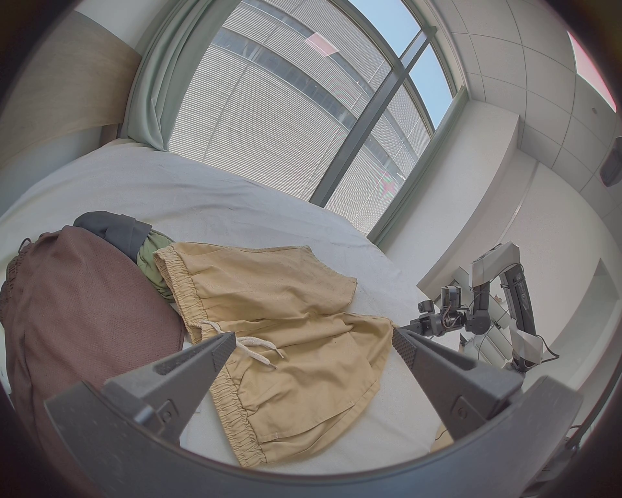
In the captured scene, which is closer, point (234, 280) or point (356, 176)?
point (234, 280)

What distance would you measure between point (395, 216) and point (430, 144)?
1.01 m

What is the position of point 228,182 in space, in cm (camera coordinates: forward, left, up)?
(77.2, 42.5, 34.2)

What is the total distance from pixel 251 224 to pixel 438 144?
2.31 metres

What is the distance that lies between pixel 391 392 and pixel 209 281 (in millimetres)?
413

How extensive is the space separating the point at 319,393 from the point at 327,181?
153.4 centimetres

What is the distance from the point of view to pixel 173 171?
1.770ft

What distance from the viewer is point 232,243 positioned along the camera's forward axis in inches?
15.92

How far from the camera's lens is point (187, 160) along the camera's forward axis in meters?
0.74

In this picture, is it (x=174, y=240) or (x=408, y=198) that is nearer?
(x=174, y=240)

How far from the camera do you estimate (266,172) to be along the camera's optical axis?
1.20 metres

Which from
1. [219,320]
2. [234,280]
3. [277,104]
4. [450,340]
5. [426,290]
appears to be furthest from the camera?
[426,290]

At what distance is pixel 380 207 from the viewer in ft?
6.44

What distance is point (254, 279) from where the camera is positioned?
12.38 inches

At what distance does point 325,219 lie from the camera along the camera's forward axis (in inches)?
47.22

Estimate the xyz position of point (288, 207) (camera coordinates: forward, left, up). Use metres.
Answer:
(0.956, 0.129, 0.241)

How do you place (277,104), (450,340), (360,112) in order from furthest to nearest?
(360,112)
(277,104)
(450,340)

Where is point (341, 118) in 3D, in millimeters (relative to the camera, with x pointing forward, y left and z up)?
(1176, -256, 1103)

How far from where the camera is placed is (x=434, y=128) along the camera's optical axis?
153.7 cm

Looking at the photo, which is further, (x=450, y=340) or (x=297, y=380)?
(x=450, y=340)

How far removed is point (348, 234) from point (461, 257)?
6.427 feet

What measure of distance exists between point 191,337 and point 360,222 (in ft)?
6.54

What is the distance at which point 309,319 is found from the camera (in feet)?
1.05
